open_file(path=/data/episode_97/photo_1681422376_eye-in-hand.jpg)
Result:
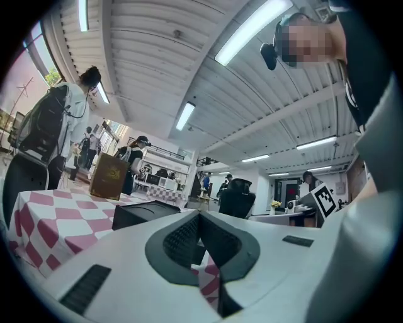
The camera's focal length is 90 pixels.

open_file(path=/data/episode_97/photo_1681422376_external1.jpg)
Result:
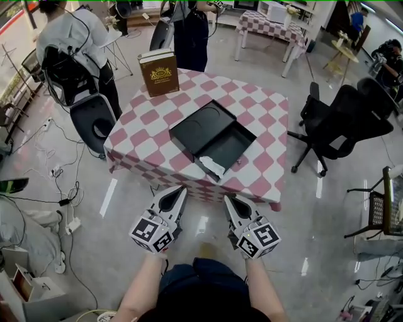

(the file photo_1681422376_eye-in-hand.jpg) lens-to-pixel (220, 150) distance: 14.2 feet
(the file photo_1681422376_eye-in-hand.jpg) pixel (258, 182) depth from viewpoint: 15.3 feet
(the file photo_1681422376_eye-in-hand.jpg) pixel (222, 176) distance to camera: 16.9 feet
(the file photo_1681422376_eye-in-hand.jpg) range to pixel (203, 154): 16.1 feet
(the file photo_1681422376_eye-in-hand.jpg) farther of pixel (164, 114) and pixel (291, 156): pixel (291, 156)
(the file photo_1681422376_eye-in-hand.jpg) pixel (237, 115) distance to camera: 7.4 feet
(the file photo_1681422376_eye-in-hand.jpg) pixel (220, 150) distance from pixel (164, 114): 9.2 feet
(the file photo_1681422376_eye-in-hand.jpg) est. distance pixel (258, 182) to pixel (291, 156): 6.9 feet
